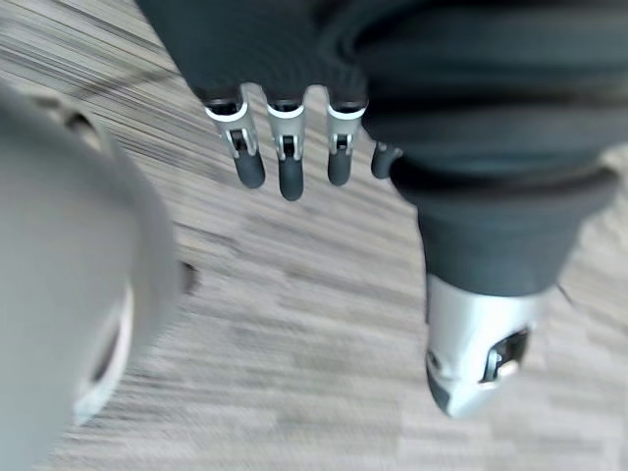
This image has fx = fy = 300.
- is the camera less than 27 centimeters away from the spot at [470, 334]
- yes
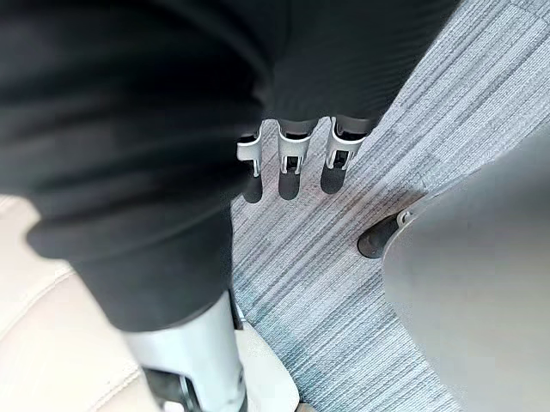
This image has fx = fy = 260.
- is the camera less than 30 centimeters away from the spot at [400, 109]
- no
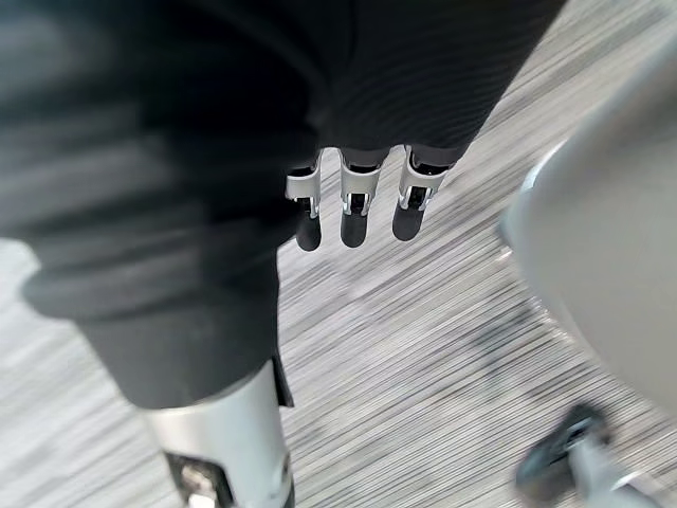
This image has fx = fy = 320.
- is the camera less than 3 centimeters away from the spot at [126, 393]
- no
